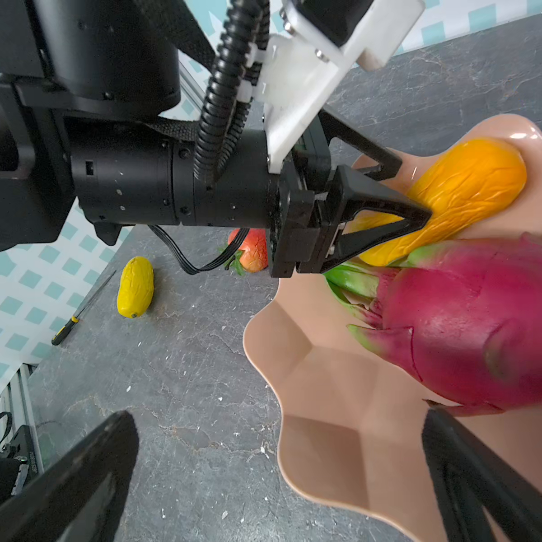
**Moving the dragon fruit located at column 505, row 320 away from the photo's centre by pulling: which side is the puller on, left or right?**
right

**Working leftmost-first in the camera view, which should be grasped before the other, the yellow oblong fruit located at column 138, row 275 or the strawberry located at column 249, row 260?**
the yellow oblong fruit

**If the camera's far clipping plane were pulled steadily inward, which of the yellow oblong fruit located at column 138, row 275 or the dragon fruit located at column 505, row 320 would get clipped first?**
the yellow oblong fruit

**Putting the dragon fruit located at column 505, row 320 and the yellow oblong fruit located at column 138, row 275 in a lunchbox without changing their sideways order in the image, on which side does the dragon fruit located at column 505, row 320 end up: right or left?**
right

**Suppose a person claims the strawberry located at column 249, row 260 is closer to the lens than the dragon fruit located at column 505, row 320. Is that person wrong or right?**
wrong

